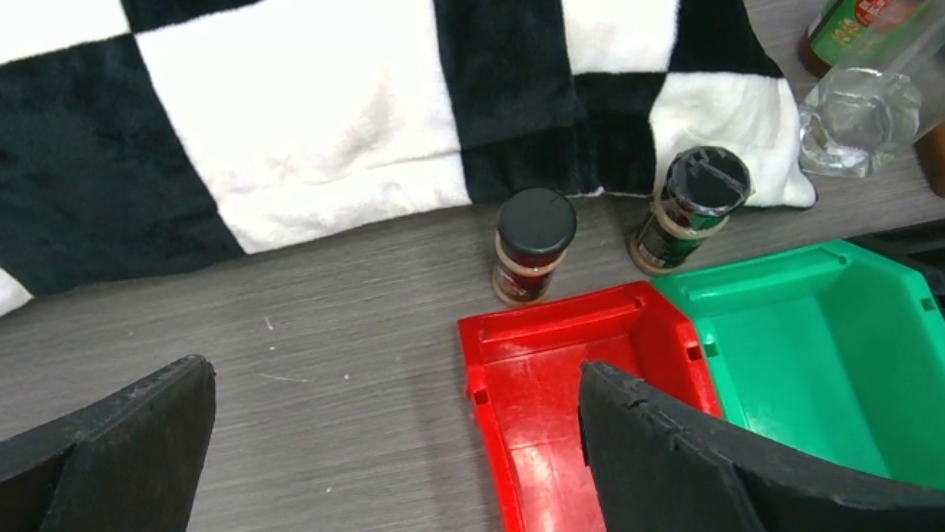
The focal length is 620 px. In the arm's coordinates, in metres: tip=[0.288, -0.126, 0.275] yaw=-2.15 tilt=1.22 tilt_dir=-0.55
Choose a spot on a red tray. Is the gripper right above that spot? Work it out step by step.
Red tray: at (618, 326)
Where the gripper would land: (436, 459)
Error right in the picture ~ 0.115 m
Error up in the picture ~ 0.076 m
Picture right, in the arm's axes = (cos(yaw), sin(yaw)) = (cos(-2.15), sin(-2.15)) = (-0.547, -0.837)
Picture up, in the arm's axes = (-sin(yaw), cos(yaw)) = (0.837, -0.547)
Move = error right * picture right + error up * picture up = 0.115 * (-0.547, -0.837) + 0.076 * (0.837, -0.547) = (0.001, -0.138) m
Goal = tip + move = (0.288, -0.126) + (0.001, -0.138) = (0.289, -0.264) m
Length of the move = sqrt(0.001**2 + (-0.138)**2) = 0.138 m
Lined up (within 0.02 m)? 0.138 >= 0.02, so no
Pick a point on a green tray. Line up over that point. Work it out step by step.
Green tray: at (838, 369)
Where the gripper would land: (436, 459)
Error right in the picture ~ 0.251 m
Error up in the picture ~ 0.049 m
Picture right, in the arm's axes = (cos(yaw), sin(yaw)) = (cos(-2.15), sin(-2.15)) = (-0.547, -0.837)
Picture up, in the arm's axes = (-sin(yaw), cos(yaw)) = (0.837, -0.547)
Move = error right * picture right + error up * picture up = 0.251 * (-0.547, -0.837) + 0.049 * (0.837, -0.547) = (-0.096, -0.237) m
Goal = tip + move = (0.288, -0.126) + (-0.096, -0.237) = (0.192, -0.363) m
Length of the move = sqrt((-0.096)**2 + (-0.237)**2) = 0.256 m
Lined up before moving (within 0.02 m)? 0.256 >= 0.02, so no
